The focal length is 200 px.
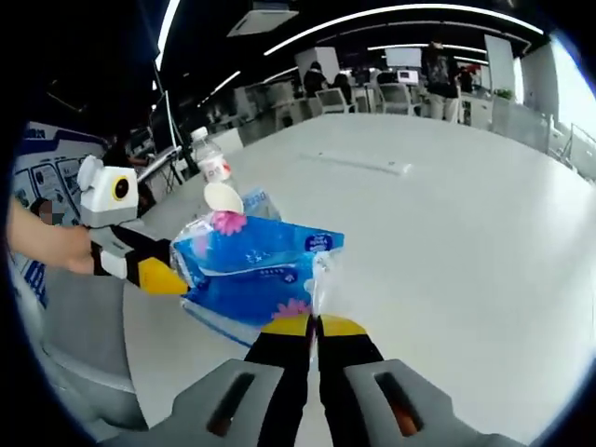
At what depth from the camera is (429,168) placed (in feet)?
1.102

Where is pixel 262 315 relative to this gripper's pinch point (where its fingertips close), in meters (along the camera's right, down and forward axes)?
(-0.046, 0.007, 0.000)

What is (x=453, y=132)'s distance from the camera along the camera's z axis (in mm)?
490

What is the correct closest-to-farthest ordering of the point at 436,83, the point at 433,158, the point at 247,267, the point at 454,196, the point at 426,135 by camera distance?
the point at 247,267, the point at 454,196, the point at 433,158, the point at 426,135, the point at 436,83

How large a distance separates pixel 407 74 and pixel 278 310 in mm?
3572

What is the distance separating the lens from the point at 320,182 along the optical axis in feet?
1.236

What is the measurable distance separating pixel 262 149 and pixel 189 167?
377 mm

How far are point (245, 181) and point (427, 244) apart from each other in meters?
0.440

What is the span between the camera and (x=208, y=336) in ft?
0.581

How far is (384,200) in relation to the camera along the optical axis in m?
0.290

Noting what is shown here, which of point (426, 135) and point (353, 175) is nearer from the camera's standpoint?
point (353, 175)

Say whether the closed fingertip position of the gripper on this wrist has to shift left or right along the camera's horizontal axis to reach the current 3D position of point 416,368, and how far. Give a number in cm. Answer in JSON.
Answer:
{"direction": "right", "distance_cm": 7.6}

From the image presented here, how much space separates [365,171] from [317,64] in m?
3.605

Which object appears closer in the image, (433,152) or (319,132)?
(433,152)

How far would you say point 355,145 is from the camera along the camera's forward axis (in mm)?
502

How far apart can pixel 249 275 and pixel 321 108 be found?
3.286 metres

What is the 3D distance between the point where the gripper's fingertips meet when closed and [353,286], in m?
0.074

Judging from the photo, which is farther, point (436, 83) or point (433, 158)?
point (436, 83)

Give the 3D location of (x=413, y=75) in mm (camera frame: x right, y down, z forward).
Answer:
(1629, -2402, 2092)

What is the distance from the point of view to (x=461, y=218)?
22.0 cm

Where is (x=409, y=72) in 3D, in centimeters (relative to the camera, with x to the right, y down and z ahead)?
(156.3, -247.2, 209.4)

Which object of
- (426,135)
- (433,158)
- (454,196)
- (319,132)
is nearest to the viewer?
(454,196)

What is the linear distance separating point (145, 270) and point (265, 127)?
5044 millimetres

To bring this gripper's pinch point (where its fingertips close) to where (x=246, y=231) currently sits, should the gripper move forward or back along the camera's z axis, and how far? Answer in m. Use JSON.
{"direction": "forward", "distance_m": 0.025}

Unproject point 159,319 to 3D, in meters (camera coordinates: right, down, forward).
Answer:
(-0.222, 0.135, 0.201)

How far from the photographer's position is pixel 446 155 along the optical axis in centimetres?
36.9

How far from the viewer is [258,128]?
428.0 centimetres
